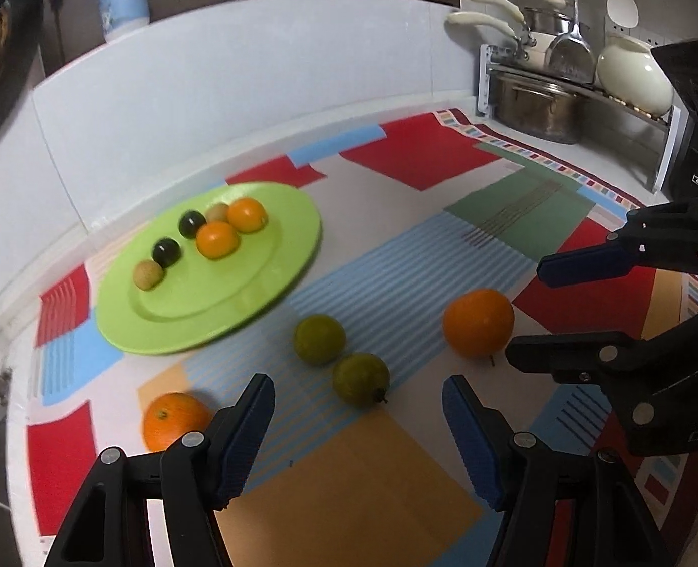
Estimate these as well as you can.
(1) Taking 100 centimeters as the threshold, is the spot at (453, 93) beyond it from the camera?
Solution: No
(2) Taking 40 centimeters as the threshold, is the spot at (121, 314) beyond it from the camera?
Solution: No
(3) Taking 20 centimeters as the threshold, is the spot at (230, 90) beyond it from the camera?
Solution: Yes
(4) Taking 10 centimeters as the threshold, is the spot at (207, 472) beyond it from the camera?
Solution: No
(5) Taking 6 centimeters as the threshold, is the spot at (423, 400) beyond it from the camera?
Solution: Yes
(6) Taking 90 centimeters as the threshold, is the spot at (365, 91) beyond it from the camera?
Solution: No
